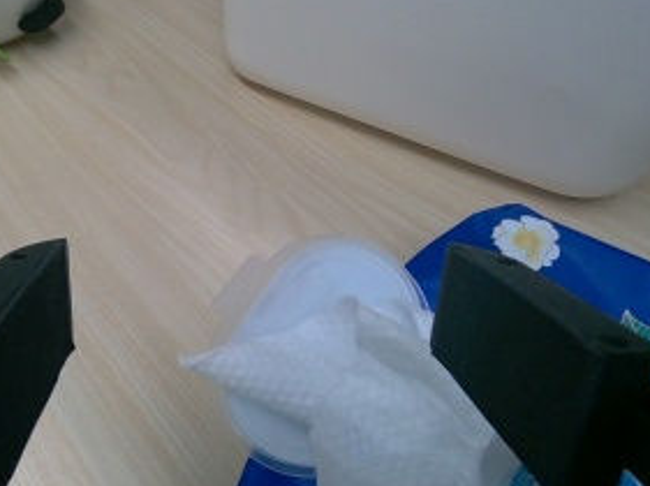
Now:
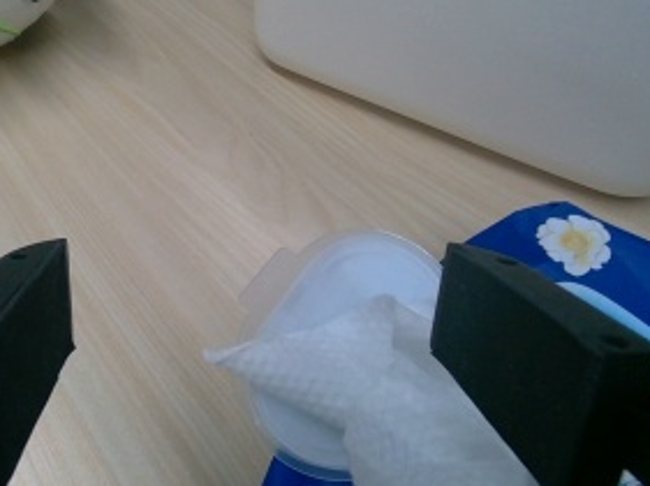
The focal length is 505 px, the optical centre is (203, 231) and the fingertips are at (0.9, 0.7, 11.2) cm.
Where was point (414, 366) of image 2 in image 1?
[378, 363]
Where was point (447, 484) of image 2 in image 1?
[407, 472]
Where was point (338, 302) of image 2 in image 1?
[307, 305]
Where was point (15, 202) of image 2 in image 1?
out of view
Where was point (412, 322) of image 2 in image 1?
[374, 322]
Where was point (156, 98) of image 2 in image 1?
[132, 115]
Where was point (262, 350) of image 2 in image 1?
[234, 354]
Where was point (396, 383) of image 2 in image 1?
[361, 380]
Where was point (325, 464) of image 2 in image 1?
[300, 462]
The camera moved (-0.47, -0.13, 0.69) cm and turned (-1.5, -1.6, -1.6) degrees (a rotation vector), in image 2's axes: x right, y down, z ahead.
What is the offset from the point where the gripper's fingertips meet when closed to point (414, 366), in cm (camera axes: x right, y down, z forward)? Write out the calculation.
In image 1: (378, 363)
Lens distortion: small
Corrected for the turn = (378, 363) rotated by (1.5, 1.6, 1.6) degrees = (389, 355)
Disparity in x = 389 − 414 = -25 px
Pixels from centre = 389 − 203 = 186 px
Depth = (focal length × move right − pixels from centre × move ahead) ÷ disparity = (505 × (-0.47) − 186 × 0.69) ÷ (-25) = (-237.35 − 128.34) ÷ (-25) = -365.69 ÷ (-25) = 14.6 cm
Right of the camera = (x − centre x) × depth ÷ focal length = (414 − 203) × 14.6 ÷ 505 = 6.1 cm
Down from the camera = (y − centre y) × depth ÷ focal length = (366 − 231) × 14.6 ÷ 505 = 3.9 cm
Offset = (right, down, depth) − fingertips = (6.1, 3.9, 14.6) − (0.9, 0.7, 11.2) = (5.2, 3.2, 3.4) cm
Between the fingers? no
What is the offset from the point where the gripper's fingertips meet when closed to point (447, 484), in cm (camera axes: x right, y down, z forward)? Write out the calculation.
In image 1: (407, 472)
Lens distortion: small
Corrected for the turn = (407, 472) rotated by (1.5, 1.6, 1.6) degrees = (414, 464)
Disparity in x = 414 − 447 = -33 px
Pixels from centre = 414 − 203 = 211 px
Depth = (focal length × move right − pixels from centre × move ahead) ÷ disparity = (505 × (-0.47) − 211 × 0.69) ÷ (-33) = (-237.35 − 145.59) ÷ (-33) = -382.94 ÷ (-33) = 11.6 cm
Right of the camera = (x − centre x) × depth ÷ focal length = (447 − 203) × 11.6 ÷ 505 = 5.6 cm
Down from the camera = (y − centre y) × depth ÷ focal length = (484 − 231) × 11.6 ÷ 505 = 5.8 cm
Offset = (right, down, depth) − fingertips = (5.6, 5.8, 11.6) − (0.9, 0.7, 11.2) = (4.7, 5.1, 0.4) cm
Between the fingers? no
